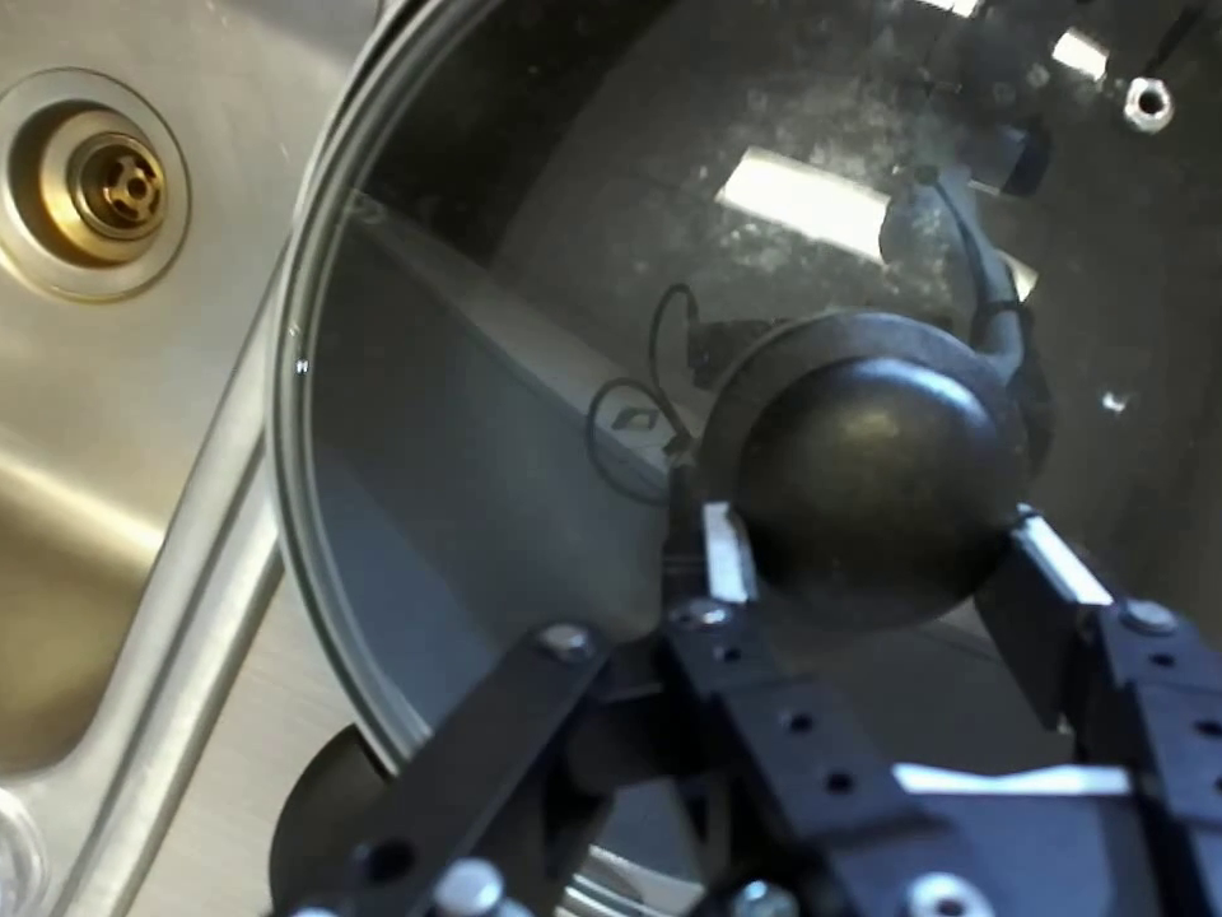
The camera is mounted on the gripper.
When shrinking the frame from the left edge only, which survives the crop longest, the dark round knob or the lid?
The lid

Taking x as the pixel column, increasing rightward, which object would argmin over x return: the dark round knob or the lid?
The dark round knob

